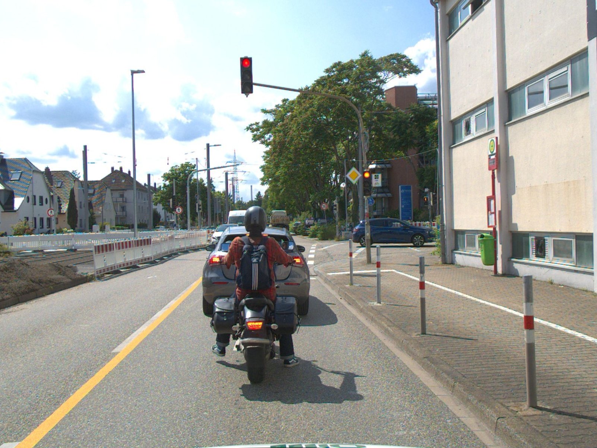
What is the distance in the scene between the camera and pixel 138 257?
2335 cm

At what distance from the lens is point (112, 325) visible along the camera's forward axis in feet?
30.2

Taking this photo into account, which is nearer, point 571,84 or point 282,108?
point 571,84

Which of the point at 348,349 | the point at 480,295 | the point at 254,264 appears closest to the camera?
the point at 254,264

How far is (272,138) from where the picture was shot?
6719 centimetres

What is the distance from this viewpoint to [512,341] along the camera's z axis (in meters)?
7.10

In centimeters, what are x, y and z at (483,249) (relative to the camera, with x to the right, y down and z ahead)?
(447, 59, 1469)

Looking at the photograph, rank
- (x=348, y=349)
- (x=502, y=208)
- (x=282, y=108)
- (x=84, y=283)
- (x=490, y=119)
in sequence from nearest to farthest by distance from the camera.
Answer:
(x=348, y=349) → (x=502, y=208) → (x=490, y=119) → (x=84, y=283) → (x=282, y=108)

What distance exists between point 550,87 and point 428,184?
109 ft

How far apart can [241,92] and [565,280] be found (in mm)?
11475

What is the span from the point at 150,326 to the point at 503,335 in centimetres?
492

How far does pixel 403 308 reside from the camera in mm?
9989

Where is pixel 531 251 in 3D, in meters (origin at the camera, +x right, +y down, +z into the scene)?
(5.25, 0.59, 13.69)

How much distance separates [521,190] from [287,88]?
8991 millimetres

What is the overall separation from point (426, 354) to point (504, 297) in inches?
183

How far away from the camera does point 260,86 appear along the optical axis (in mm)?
19979

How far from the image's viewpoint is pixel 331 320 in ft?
31.0

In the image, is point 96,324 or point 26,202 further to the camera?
point 26,202

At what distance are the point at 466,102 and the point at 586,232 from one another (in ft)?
22.8

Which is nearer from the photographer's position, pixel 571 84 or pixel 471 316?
pixel 471 316

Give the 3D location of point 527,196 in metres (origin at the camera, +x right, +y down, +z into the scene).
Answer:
(5.17, -0.59, 13.74)

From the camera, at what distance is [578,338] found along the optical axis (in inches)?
277

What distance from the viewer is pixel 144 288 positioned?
14.9 meters
